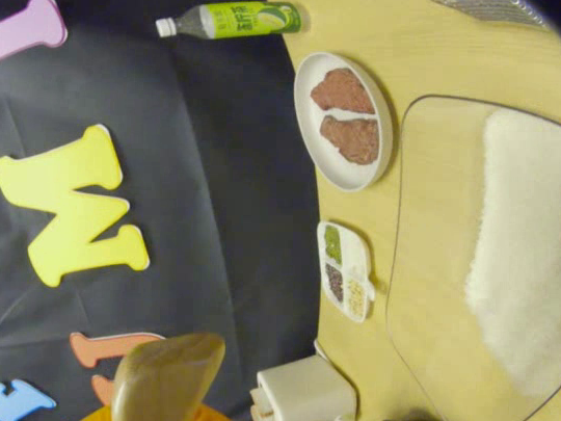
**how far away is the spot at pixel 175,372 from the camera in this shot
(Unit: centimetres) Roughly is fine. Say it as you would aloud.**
Eight centimetres.

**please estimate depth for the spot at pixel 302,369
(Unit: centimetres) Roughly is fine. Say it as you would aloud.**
Sixty-four centimetres.

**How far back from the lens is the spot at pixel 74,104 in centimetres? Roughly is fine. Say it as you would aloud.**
Fifty-six centimetres.

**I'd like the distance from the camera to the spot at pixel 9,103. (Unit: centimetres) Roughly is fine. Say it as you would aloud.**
Fifty-one centimetres.

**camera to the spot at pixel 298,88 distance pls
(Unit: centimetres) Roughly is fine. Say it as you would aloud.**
Fifty-two centimetres.

